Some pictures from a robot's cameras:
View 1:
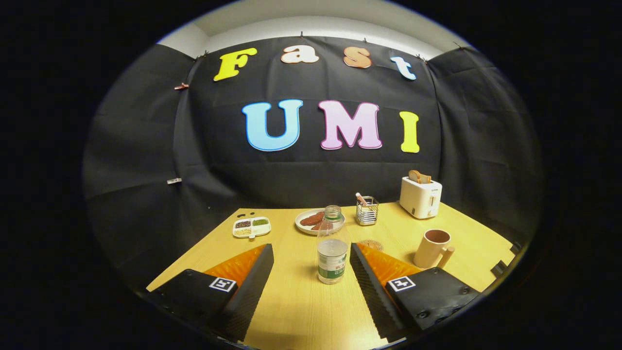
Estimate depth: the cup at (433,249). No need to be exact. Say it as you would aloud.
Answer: two hundred fifty-eight millimetres
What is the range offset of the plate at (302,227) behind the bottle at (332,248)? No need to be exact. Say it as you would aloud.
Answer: three hundred four millimetres
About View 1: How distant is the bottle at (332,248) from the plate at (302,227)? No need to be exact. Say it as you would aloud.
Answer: three hundred twenty millimetres
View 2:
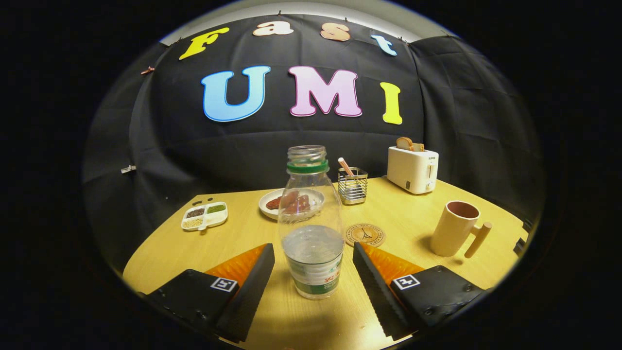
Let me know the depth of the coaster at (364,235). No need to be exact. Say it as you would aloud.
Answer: three hundred five millimetres
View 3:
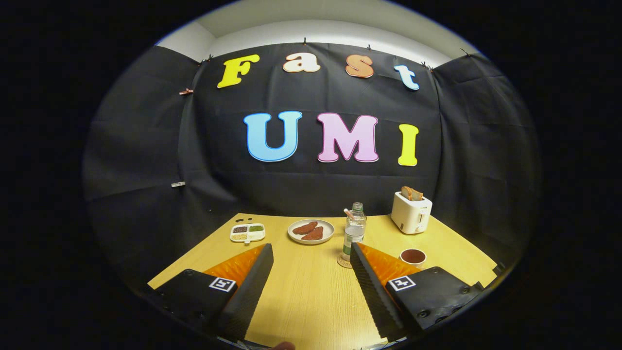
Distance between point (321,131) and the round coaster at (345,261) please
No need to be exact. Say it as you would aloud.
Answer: seven hundred thirteen millimetres
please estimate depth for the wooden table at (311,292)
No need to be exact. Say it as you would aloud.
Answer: three hundred eight millimetres
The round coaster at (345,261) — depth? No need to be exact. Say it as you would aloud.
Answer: four hundred forty-one millimetres
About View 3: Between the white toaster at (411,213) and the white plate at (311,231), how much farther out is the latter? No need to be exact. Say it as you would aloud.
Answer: one hundred eleven millimetres
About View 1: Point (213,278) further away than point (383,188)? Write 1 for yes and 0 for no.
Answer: 0
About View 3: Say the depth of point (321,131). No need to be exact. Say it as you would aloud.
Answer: eight hundred sixteen millimetres
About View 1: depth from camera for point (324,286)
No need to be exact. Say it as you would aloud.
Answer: two hundred seventy-eight millimetres
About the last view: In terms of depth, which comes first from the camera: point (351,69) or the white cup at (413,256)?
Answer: the white cup at (413,256)
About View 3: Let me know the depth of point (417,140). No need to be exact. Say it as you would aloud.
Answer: eight hundred ninety-three millimetres
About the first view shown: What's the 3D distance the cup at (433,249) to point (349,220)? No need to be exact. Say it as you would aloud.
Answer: four hundred five millimetres
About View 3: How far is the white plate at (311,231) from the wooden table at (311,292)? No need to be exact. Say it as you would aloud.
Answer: three hundred seventy millimetres
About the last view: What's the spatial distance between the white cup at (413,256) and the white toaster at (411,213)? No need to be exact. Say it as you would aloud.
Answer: two hundred seventy millimetres
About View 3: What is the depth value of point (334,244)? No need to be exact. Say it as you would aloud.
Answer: five hundred sixty-three millimetres
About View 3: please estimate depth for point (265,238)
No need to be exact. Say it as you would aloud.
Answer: five hundred ninety-eight millimetres
